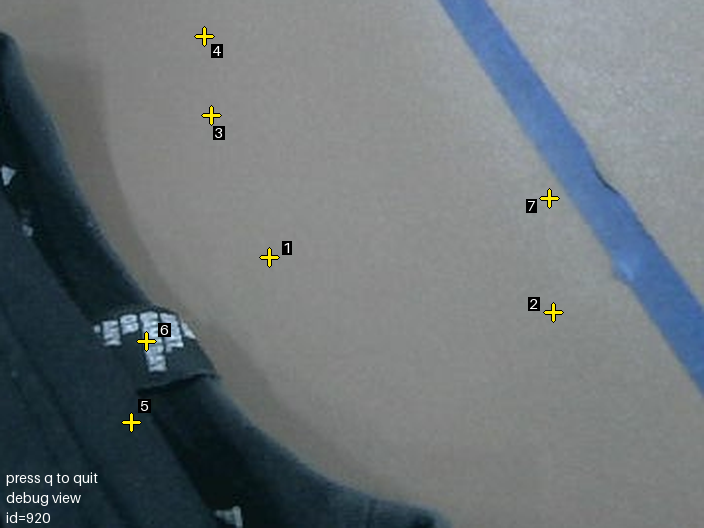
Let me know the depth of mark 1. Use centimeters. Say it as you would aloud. Twenty-two centimetres
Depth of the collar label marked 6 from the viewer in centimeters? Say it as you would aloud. Twenty centimetres
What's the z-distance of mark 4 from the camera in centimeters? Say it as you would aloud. Twenty-five centimetres
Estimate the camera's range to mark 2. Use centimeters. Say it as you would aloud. Nineteen centimetres
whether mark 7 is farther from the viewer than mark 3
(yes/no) No
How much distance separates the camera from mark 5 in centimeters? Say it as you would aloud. Nineteen centimetres
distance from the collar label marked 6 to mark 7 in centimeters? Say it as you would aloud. Nine centimetres
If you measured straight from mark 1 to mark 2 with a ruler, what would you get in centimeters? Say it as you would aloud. Seven centimetres
